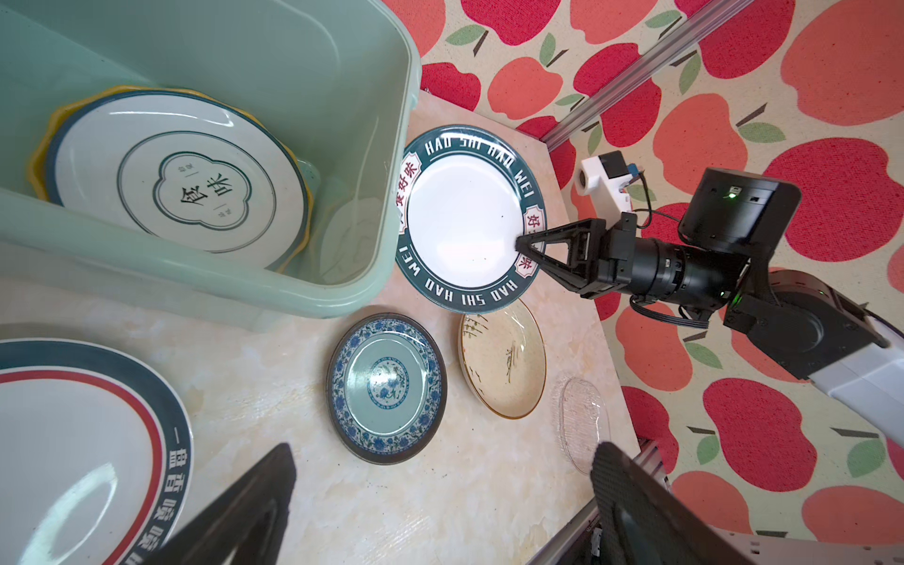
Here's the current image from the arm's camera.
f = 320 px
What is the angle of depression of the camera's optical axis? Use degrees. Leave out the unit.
47
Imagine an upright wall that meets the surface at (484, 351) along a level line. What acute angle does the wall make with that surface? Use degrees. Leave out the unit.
88
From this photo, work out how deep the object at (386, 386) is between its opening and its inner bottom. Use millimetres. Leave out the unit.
12
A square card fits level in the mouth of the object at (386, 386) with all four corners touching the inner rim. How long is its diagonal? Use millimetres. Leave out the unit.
135
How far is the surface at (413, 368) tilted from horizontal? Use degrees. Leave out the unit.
5
